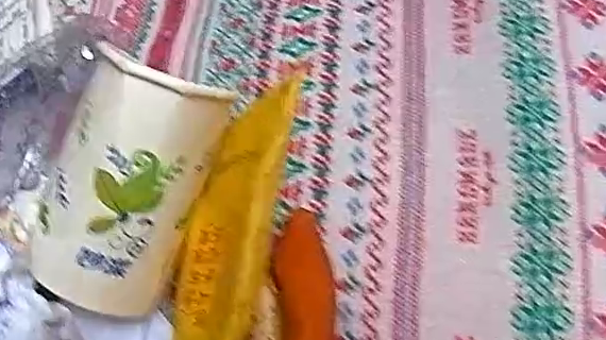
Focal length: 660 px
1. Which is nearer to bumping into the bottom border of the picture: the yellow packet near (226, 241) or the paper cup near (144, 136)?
the yellow packet
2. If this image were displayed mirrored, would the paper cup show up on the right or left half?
right
